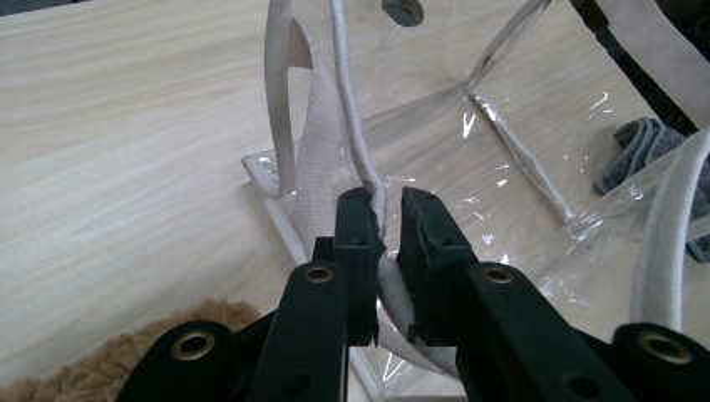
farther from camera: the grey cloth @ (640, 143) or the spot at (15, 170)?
the grey cloth @ (640, 143)
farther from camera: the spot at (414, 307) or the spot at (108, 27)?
the spot at (108, 27)
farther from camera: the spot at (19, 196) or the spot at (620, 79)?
the spot at (620, 79)
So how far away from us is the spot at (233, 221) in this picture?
10.6in
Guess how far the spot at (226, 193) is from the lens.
10.8in
